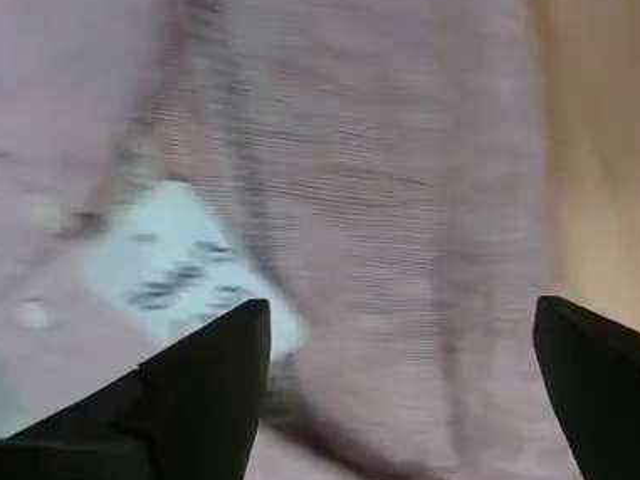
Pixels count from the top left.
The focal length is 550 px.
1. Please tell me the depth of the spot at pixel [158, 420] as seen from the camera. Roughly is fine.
The spot at pixel [158, 420] has a depth from the camera of 6 centimetres.
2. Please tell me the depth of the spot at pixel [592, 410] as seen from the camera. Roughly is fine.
The spot at pixel [592, 410] has a depth from the camera of 8 centimetres.
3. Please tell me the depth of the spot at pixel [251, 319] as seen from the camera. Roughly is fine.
The spot at pixel [251, 319] has a depth from the camera of 10 centimetres.
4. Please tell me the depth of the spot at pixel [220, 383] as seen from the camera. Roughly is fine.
The spot at pixel [220, 383] has a depth from the camera of 8 centimetres.
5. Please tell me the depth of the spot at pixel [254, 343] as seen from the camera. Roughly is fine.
The spot at pixel [254, 343] has a depth from the camera of 9 centimetres.
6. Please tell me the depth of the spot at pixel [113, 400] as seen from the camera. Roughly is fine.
The spot at pixel [113, 400] has a depth from the camera of 7 centimetres.
